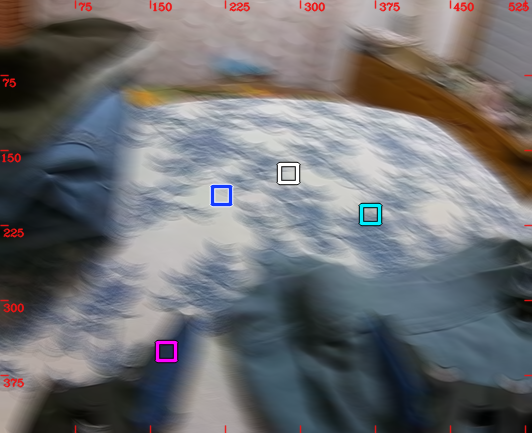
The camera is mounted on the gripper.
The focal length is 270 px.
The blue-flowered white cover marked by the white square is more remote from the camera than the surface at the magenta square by 14.1 cm.
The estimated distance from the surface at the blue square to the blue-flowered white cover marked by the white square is 6.1 cm.
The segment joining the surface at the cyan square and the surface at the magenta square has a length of 16.8 cm.
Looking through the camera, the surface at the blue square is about 19.2 cm away.
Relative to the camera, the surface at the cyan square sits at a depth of 19.6 cm.
